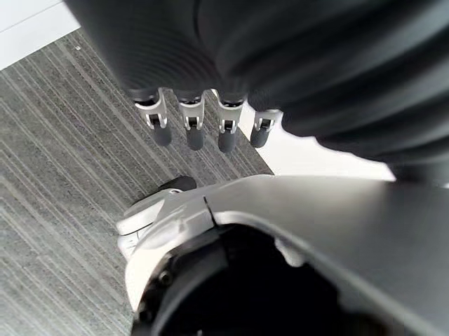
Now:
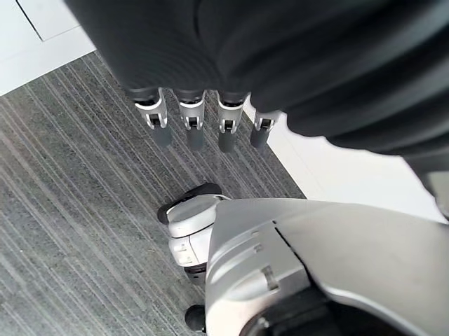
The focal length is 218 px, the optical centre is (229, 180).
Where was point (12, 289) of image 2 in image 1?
out of view
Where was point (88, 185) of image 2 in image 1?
[55, 183]
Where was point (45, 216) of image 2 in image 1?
[14, 216]
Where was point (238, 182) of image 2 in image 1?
[214, 174]
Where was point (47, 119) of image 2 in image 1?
[9, 116]
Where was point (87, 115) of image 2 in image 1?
[50, 110]
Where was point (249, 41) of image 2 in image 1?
on the gripper
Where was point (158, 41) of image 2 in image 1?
on the gripper
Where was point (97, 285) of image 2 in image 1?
[72, 281]
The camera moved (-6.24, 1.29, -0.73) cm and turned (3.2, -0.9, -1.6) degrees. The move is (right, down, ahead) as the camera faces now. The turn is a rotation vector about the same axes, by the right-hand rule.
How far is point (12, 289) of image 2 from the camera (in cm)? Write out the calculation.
Match in image 1: out of view, so can't triangulate
Estimated depth ≈ 50.7 cm
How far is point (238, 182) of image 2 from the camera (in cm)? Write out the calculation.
Match in image 1: (214, 174)
Lens distortion: small
Corrected for the turn = (214, 174) rotated by (-3.2, 0.9, 1.6) degrees = (217, 186)
Disparity in x = 217 - 238 = -21 px
Pixels from centre = 217 - 229 = -12 px
Depth = (focal length * move right - pixels from centre * move ahead) / disparity = (218 * (-6.24) - (-12) * (-0.73)) / (-21) = (-1360.32 - 8.76) / (-21) = -1369.08 / (-21) = 65.2 cm
